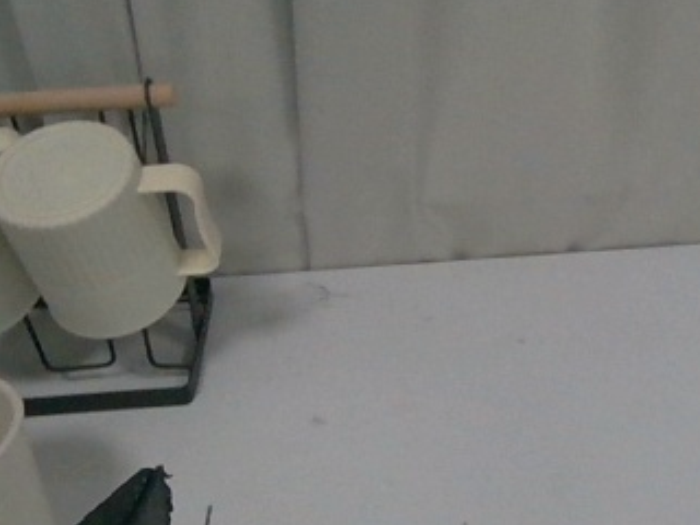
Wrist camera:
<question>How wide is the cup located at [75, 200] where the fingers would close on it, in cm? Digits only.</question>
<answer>9.7</answer>
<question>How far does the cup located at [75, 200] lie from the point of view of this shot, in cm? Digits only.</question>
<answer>42.7</answer>
